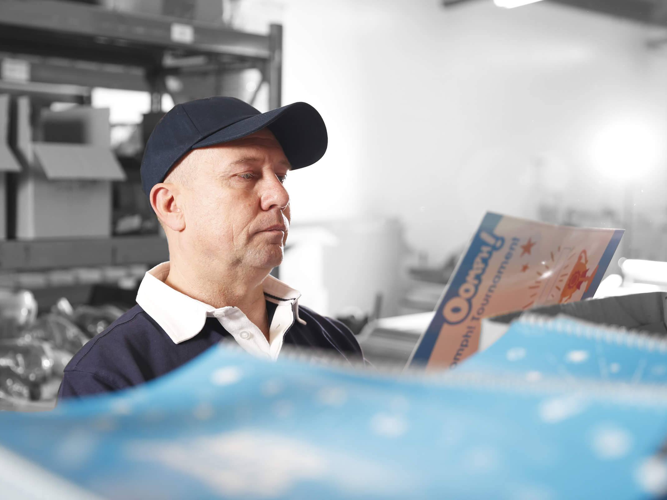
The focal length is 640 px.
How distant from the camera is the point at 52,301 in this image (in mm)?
2517

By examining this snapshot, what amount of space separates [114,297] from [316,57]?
2.31 meters

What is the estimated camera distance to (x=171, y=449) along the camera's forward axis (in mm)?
212

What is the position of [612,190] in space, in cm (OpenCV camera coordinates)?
(136, -29, 312)

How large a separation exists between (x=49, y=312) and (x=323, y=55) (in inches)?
100.0

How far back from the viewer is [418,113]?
4.45 metres

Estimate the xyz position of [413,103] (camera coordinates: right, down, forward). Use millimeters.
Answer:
(556, -1018, 4459)

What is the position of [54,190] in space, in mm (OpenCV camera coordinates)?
(-896, -192, 2065)

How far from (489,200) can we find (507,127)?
48 cm

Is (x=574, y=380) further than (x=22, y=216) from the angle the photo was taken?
No

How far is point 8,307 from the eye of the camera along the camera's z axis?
2120mm

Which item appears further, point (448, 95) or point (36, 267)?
point (448, 95)

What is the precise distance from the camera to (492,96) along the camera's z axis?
13.4ft

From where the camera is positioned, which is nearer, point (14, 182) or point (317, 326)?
point (317, 326)

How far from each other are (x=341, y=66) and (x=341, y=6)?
1.29 feet

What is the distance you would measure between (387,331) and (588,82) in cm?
205

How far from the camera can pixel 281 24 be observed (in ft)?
8.19

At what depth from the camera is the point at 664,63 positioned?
282cm

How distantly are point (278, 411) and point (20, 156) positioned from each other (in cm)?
208

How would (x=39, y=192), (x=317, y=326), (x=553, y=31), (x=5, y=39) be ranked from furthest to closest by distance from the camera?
1. (x=553, y=31)
2. (x=5, y=39)
3. (x=39, y=192)
4. (x=317, y=326)

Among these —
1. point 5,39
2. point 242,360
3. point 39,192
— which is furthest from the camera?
point 5,39

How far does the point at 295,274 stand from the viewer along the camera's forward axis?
4.24m

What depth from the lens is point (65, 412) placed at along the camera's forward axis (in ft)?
0.75
